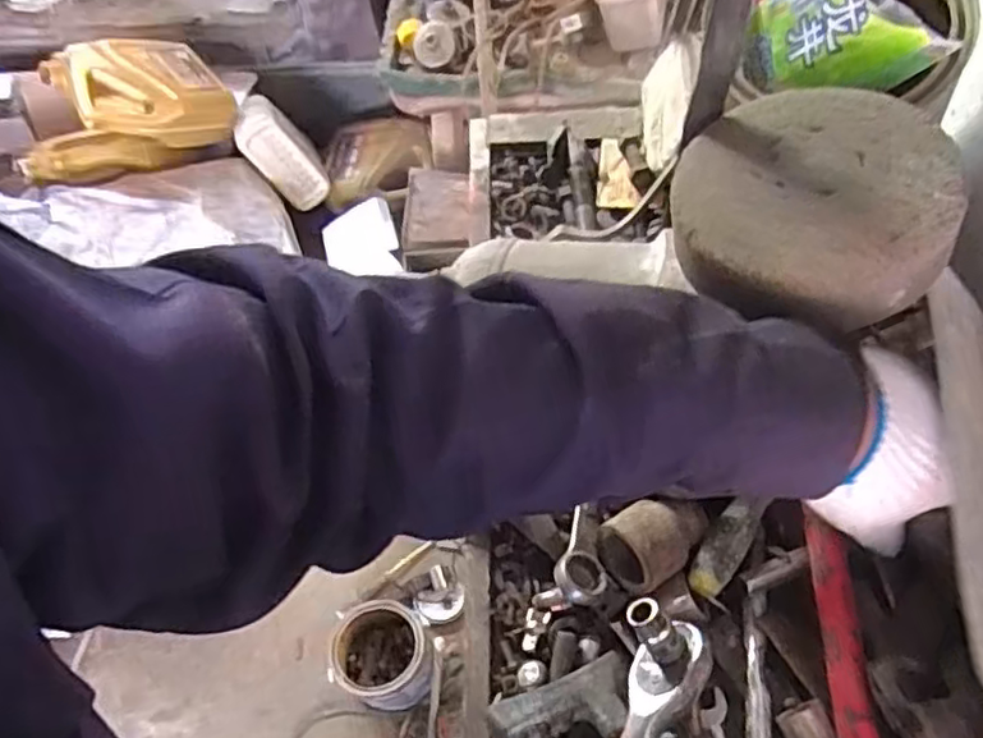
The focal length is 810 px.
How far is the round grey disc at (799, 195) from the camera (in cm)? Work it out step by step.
Endpoints: (669, 210), (966, 210)
Actual size ≈ 15.1 cm
Apparent size = 966 - 669 = 297 px
Distance from the camera = focal length × actual size / apparent size = 810 × 15.1 / 297 = 41.2 cm
